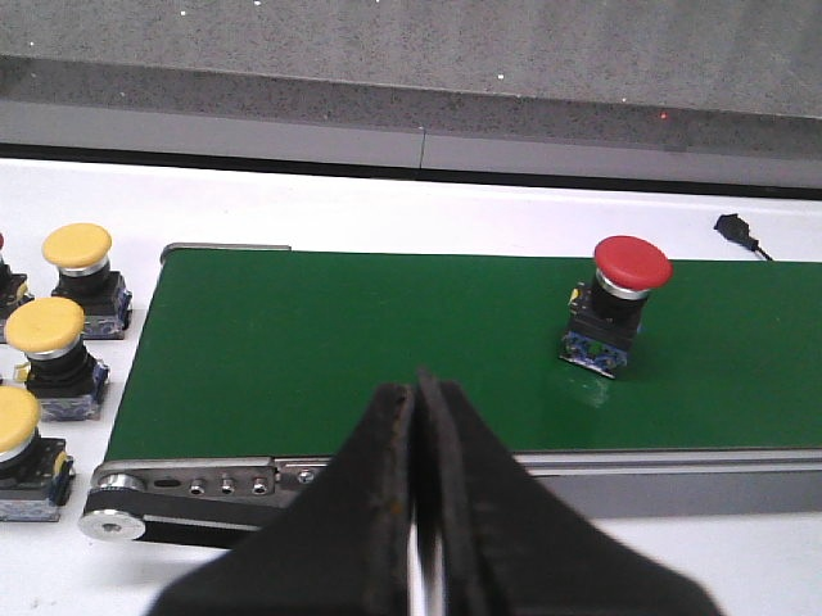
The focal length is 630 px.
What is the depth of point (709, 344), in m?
0.383
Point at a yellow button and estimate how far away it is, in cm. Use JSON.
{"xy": [81, 244], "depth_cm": 38.3}
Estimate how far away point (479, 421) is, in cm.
10.0
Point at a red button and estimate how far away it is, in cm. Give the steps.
Position in the image: (629, 262)
Edge pixels: (598, 246), (667, 281)
Size in the image = √((667 - 598)² + (281 - 246)²) = 77 px
True size ≈ 3.8 cm
Depth = focal length × true size / size in the image = 630 × 3.8 / 77 = 31.1 cm
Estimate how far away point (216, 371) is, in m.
0.333
